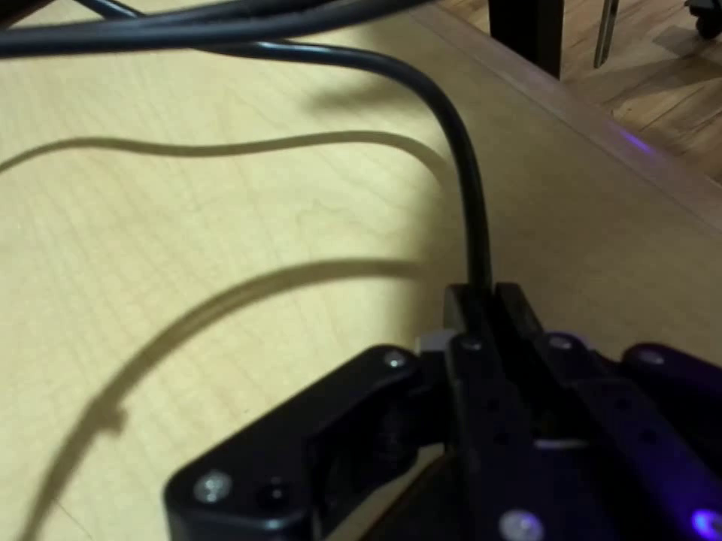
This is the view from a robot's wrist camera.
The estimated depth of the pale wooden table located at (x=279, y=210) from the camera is 23.6 centimeters.
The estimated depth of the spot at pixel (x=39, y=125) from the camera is 31.5 centimeters.
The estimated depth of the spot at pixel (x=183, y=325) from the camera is 21.5 centimeters.
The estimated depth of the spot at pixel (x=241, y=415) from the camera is 18.8 centimeters.
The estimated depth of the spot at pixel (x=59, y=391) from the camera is 21.1 centimeters.
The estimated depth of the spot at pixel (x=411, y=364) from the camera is 12.0 centimeters.
